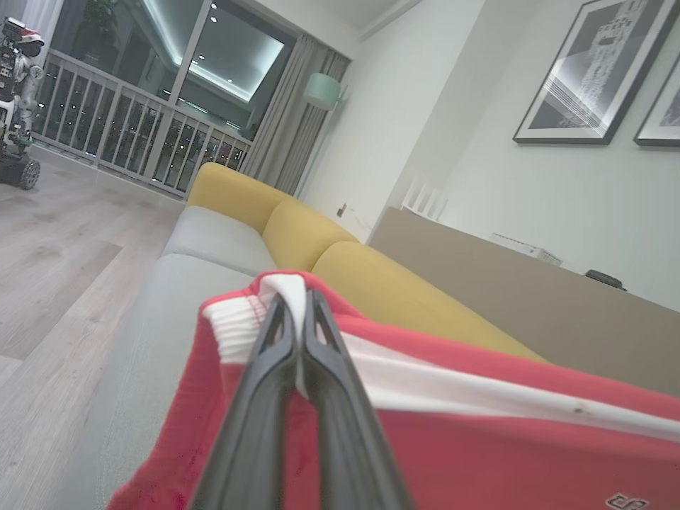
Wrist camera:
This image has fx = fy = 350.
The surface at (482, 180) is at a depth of 1695 mm.
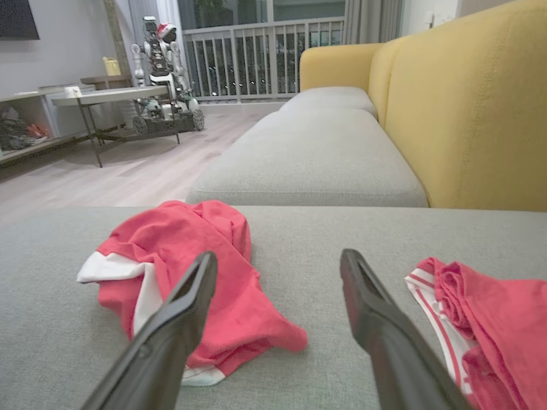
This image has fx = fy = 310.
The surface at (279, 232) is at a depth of 413 mm.
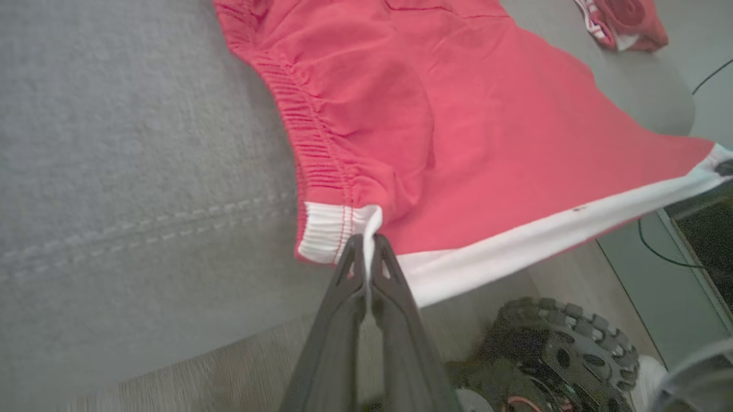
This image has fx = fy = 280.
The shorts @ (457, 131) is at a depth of 171 mm.
